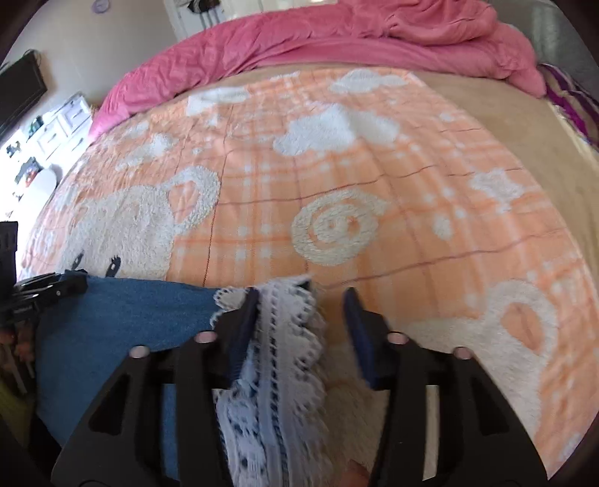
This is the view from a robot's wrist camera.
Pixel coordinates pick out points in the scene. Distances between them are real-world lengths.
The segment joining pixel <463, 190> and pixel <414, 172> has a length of 4.5 centimeters.
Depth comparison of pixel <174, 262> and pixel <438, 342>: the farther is pixel <174, 262>.
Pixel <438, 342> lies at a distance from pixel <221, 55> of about 78.6 centimeters.
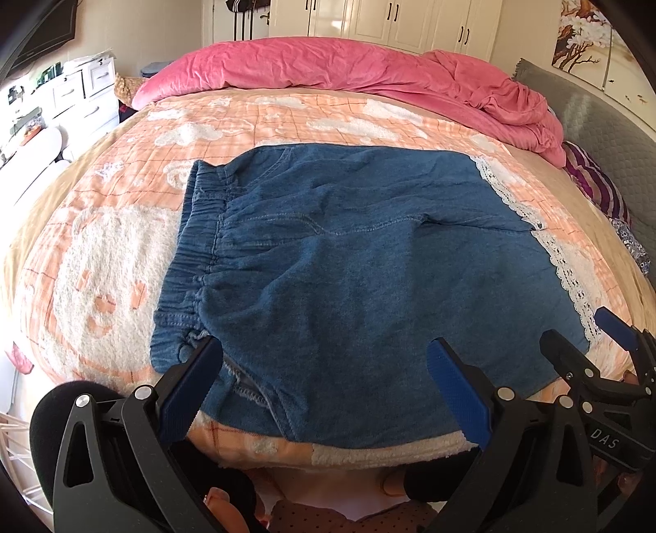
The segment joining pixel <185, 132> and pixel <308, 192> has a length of 32.7 centimeters.
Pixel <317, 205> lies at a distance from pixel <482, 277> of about 17.4 centimeters.
